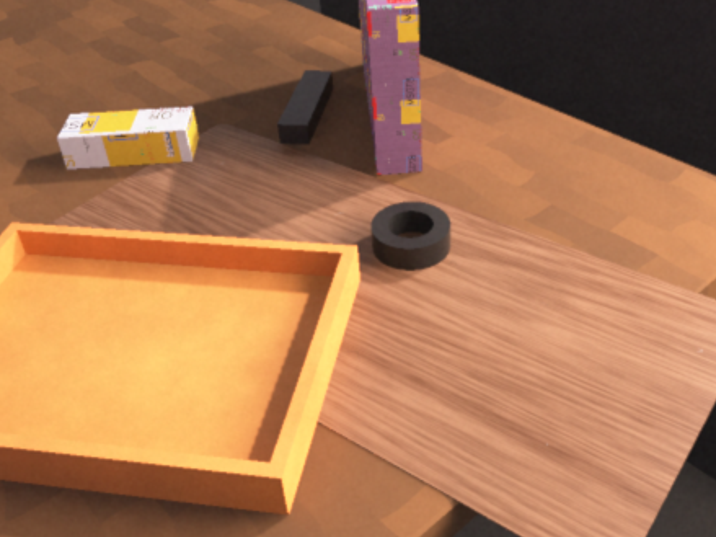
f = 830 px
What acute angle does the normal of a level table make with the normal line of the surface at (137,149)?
90 degrees
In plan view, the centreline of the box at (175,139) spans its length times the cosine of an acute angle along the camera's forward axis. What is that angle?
88 degrees
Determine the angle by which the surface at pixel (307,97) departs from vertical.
89 degrees
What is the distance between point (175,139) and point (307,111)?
114 mm
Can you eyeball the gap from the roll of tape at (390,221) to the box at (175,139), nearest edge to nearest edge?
192 mm
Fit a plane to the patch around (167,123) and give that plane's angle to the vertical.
88 degrees
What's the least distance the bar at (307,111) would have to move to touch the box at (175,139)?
72 mm
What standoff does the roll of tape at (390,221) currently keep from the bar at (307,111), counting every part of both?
142 mm
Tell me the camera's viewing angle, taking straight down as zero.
51 degrees
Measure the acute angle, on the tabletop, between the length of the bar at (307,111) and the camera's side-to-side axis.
80 degrees
